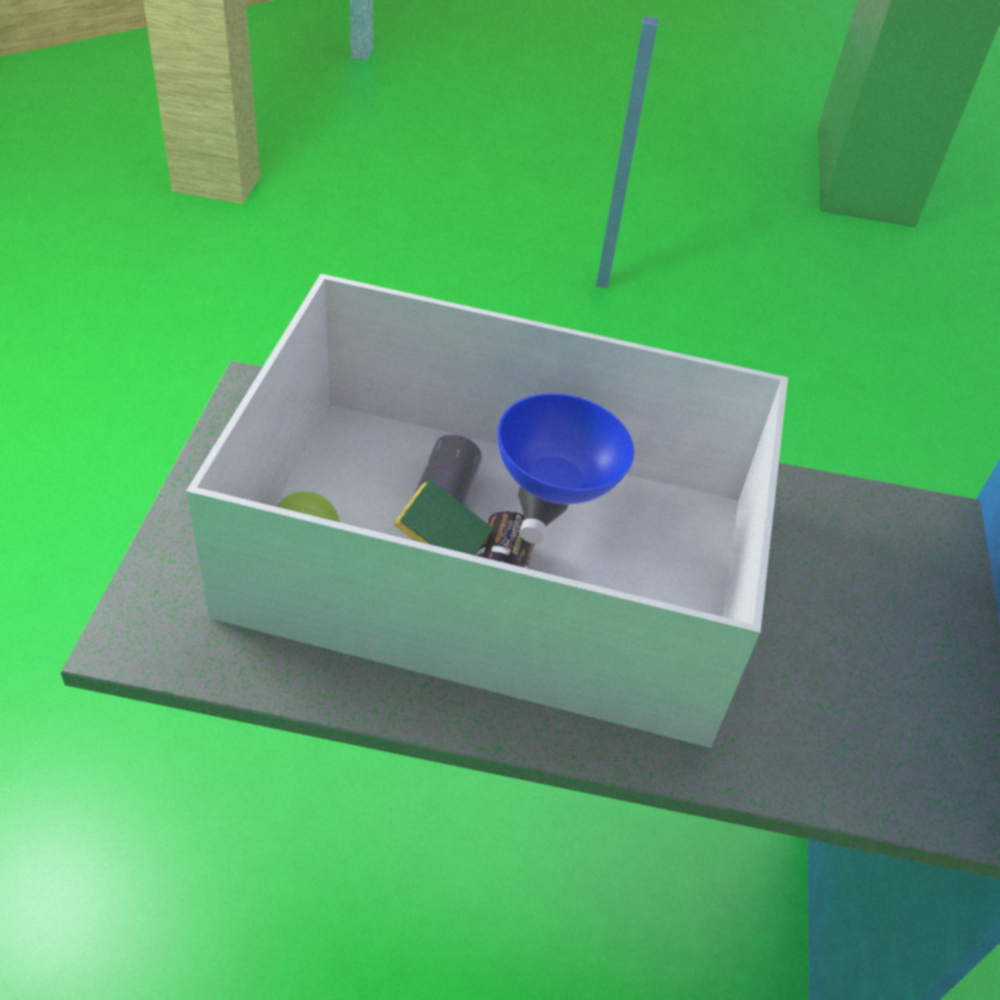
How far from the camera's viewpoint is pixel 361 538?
45.06 inches

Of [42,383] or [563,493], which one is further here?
[42,383]

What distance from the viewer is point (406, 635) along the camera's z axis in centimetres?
124.7

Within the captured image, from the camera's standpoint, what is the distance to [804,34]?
4.547 m

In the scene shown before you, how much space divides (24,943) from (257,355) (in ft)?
5.087

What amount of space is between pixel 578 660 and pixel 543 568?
0.748 feet

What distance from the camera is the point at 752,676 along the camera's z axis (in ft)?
4.358

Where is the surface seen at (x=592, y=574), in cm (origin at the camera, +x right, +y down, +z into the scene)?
(11.7, 9.4, 141.1)

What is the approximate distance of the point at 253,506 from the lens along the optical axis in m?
1.153

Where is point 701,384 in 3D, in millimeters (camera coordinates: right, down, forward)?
(252, -144, 1396)

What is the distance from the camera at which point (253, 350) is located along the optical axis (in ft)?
9.660

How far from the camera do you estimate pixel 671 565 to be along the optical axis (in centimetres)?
143.2

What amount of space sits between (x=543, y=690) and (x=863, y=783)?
14.54 inches

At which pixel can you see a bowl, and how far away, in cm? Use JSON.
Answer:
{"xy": [564, 447], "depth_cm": 138.4}

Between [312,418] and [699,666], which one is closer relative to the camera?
[699,666]

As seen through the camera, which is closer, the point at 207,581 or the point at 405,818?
the point at 207,581

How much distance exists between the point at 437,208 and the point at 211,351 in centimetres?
93.5

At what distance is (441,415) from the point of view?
5.064 feet
